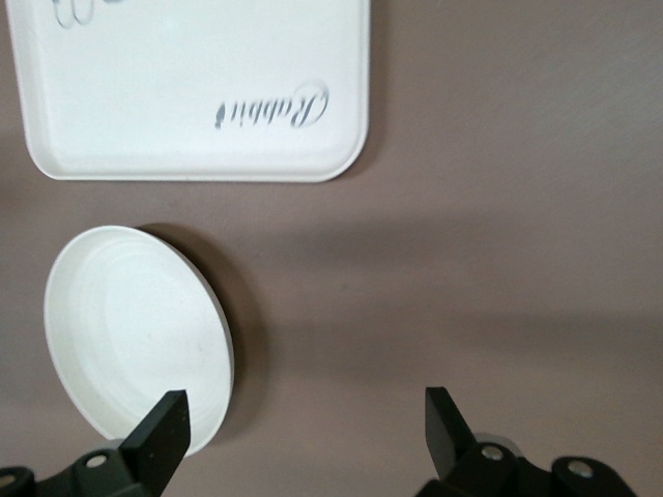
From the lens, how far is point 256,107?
0.871 ft

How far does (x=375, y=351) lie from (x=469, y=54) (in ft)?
0.619

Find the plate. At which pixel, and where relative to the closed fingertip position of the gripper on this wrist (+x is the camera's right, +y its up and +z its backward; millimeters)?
[133, 332], offset (-163, -12, -181)

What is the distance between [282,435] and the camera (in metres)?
0.311

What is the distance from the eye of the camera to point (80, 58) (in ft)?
1.029

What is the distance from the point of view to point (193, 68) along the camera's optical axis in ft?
0.913

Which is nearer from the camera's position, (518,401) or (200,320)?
(518,401)

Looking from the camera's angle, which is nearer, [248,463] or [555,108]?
[555,108]

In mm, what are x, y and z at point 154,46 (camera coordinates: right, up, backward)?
(-129, 147, -287)

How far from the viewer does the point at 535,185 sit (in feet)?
0.715

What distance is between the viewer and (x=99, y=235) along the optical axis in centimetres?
31.1

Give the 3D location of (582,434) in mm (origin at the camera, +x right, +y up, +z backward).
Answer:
(145, -107, -231)

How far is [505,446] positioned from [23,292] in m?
0.456

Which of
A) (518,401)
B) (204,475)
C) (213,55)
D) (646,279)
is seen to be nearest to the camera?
(646,279)

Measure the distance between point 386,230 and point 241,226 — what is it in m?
0.107

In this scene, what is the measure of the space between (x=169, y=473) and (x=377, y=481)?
0.202 meters

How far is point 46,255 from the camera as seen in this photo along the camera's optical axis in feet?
1.218

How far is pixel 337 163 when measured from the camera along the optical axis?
0.252 meters
